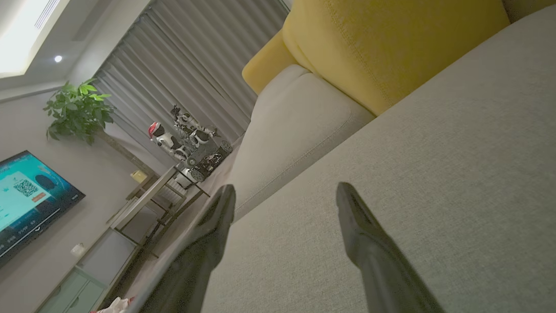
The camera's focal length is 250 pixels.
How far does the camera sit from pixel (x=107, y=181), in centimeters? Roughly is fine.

I'd estimate 316 cm.

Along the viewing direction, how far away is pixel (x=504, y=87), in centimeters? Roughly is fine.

I'd estimate 27 cm.

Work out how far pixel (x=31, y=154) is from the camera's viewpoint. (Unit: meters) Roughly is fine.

Roughly 2.54 m from the viewpoint.

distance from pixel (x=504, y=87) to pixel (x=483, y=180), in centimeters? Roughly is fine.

14 cm or so.

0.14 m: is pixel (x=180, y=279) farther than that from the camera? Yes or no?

No.

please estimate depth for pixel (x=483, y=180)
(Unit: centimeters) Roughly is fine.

Pixel (x=483, y=180) sits about 21 cm away.

